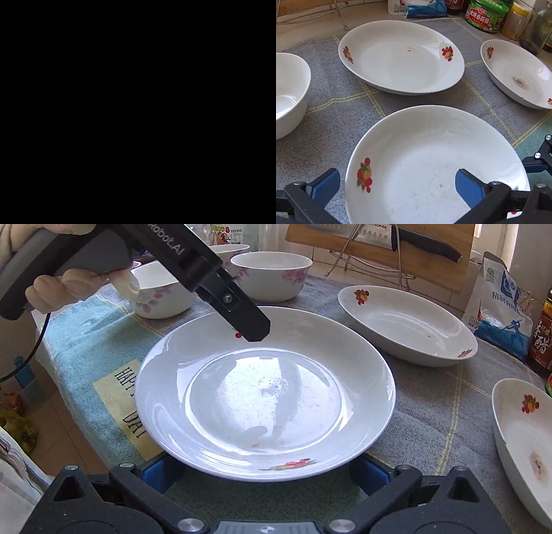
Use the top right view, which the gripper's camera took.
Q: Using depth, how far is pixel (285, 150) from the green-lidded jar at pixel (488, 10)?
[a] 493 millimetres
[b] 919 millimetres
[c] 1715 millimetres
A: a
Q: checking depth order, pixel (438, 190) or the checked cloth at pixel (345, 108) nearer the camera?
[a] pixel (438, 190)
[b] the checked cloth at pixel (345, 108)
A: a
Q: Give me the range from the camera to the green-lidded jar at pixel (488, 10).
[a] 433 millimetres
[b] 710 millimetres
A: a
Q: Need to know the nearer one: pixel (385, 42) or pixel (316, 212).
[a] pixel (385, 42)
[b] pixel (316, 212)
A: b
